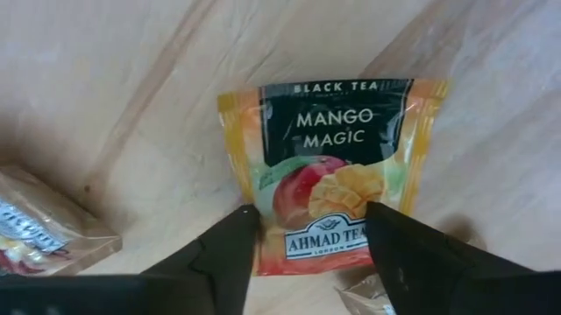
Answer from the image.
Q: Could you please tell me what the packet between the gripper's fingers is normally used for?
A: It holds tea that is brewed in hot water to make a drink.
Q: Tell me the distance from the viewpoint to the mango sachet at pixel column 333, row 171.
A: approx. 8.9 centimeters
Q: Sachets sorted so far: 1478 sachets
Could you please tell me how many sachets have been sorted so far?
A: 1478 sachets
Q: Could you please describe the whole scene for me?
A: A black tea sachet labelled Mango Magic lies on a pale, streaked surface, with two dark gripper fingers reaching in from the bottom. Another shiny packet is partly visible at the left edge, and part of one more shows near the bottom, by the right finger.
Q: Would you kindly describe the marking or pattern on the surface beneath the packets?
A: Light wood-like grain with darker streaks
